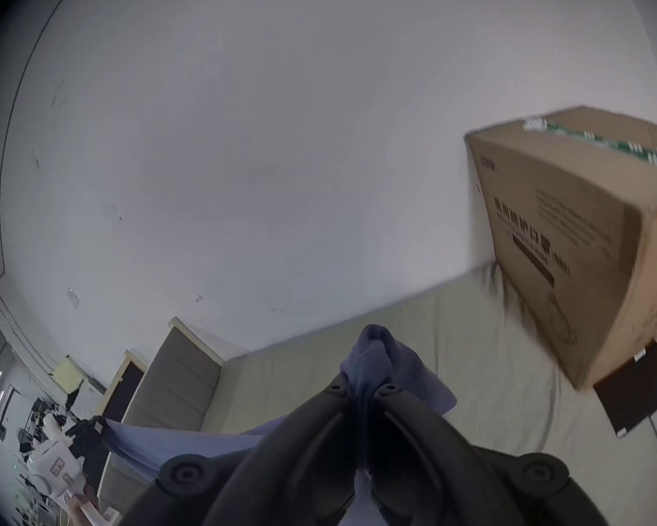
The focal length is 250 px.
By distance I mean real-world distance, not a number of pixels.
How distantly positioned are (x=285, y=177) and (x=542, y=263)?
2.551ft

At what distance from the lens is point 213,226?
87.6cm

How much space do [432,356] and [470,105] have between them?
790mm

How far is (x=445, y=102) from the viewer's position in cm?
57.7

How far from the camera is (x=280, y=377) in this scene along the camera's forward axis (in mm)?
957

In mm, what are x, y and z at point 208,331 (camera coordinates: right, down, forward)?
(-652, 352, 1196)

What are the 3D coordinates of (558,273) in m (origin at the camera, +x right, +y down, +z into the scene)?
(0.491, 0.018, 0.370)

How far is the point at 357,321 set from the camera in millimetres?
990

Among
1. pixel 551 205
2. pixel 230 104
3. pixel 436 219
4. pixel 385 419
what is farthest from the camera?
pixel 436 219

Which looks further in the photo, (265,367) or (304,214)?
(265,367)

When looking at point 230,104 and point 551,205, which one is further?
point 230,104

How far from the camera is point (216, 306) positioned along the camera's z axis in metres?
1.09

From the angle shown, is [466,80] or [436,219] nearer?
[466,80]

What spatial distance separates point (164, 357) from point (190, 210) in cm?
72.2

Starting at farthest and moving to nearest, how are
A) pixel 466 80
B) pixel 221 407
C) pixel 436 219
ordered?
pixel 221 407
pixel 436 219
pixel 466 80

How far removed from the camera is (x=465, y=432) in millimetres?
440

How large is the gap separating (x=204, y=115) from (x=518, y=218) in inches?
38.86

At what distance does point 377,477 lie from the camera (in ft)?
0.24

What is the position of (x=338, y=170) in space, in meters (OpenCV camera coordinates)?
(0.026, -0.288, 0.736)

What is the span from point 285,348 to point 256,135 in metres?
0.89

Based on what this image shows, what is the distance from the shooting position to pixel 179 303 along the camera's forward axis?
111.2 centimetres

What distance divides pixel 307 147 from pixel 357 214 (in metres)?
0.27

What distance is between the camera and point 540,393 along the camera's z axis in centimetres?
38.9
